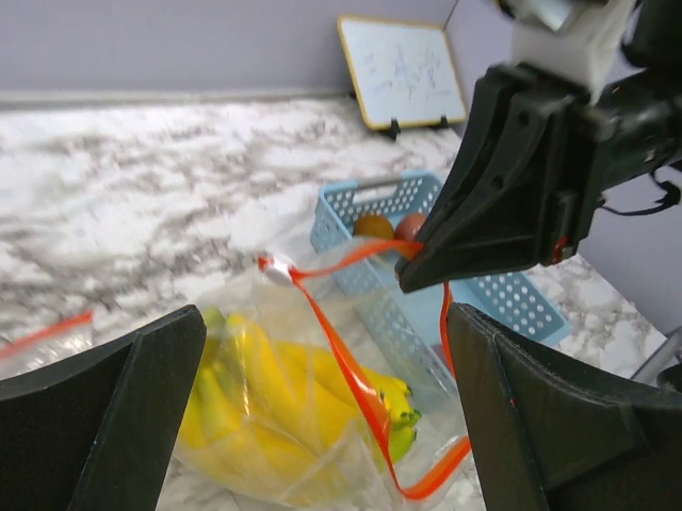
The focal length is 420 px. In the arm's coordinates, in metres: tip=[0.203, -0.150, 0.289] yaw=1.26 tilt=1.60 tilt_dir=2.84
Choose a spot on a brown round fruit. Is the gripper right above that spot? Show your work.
Brown round fruit: pixel (373, 226)
Where the gripper would land: (245, 467)
Gap right in the image ≈ 0.127 m
Gap up in the image ≈ 0.319 m
Image right, in the arm's axes = (cos(yaw), sin(yaw)) = (cos(1.26), sin(1.26)) = (0.306, 0.952)
Image up, in the arm's axes = (-sin(yaw), cos(yaw)) = (-0.952, 0.306)
Move = gap right × image right + gap up × image up = 0.127 × (0.306, 0.952) + 0.319 × (-0.952, 0.306) = (-0.265, 0.219) m
Target = tip + move = (0.203, -0.150) + (-0.265, 0.219) = (-0.062, 0.069) m
Length of the move = √((-0.265)² + 0.219²) = 0.344 m
Lined up (within 0.02 m)? 0.344 ≥ 0.02, so no
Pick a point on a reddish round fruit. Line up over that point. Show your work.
Reddish round fruit: pixel (410, 223)
Where the gripper would land: (245, 467)
Gap right in the image ≈ 0.179 m
Gap up in the image ≈ 0.335 m
Image right, in the arm's axes = (cos(yaw), sin(yaw)) = (cos(1.26), sin(1.26)) = (0.306, 0.952)
Image up, in the arm's axes = (-sin(yaw), cos(yaw)) = (-0.952, 0.306)
Move = gap right × image right + gap up × image up = 0.179 × (0.306, 0.952) + 0.335 × (-0.952, 0.306) = (-0.264, 0.273) m
Target = tip + move = (0.203, -0.150) + (-0.264, 0.273) = (-0.061, 0.123) m
Length of the move = √((-0.264)² + 0.273²) = 0.380 m
Lined up to begin with (within 0.02 m)? 0.380 ≥ 0.02, so no
